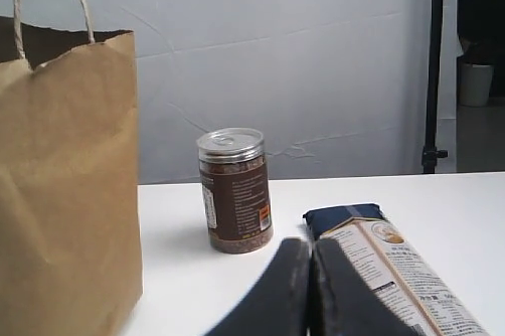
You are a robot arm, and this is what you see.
Edge to edge, the dark-filled jar seen at (235, 192) spans 7cm.
The z-distance from the camera to the dark-filled jar seen at (235, 192) is 51cm.
At full length, the dark-filled jar seen at (235, 192) measures close to 14cm.
